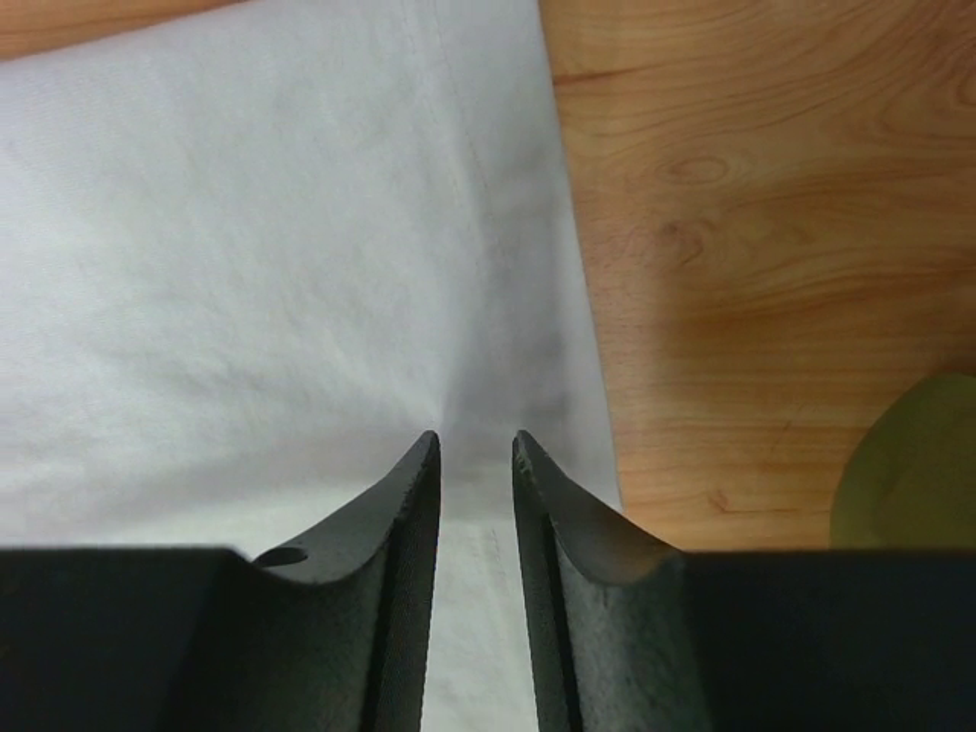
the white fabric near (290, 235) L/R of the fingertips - Left
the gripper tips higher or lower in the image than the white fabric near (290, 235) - Lower
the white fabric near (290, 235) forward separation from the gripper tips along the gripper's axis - 1.5 in
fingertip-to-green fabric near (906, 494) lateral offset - Right by 4.0 in
